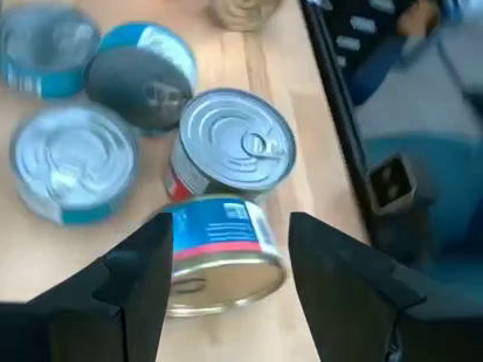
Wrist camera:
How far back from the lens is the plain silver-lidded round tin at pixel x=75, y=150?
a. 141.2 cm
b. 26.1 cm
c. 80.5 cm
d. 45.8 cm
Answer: b. 26.1 cm
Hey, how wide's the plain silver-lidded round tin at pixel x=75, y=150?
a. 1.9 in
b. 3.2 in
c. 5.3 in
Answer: b. 3.2 in
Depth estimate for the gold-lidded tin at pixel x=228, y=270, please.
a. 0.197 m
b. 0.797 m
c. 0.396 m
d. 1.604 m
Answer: a. 0.197 m
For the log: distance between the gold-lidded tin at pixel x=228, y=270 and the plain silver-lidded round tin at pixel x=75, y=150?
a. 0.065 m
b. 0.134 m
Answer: b. 0.134 m
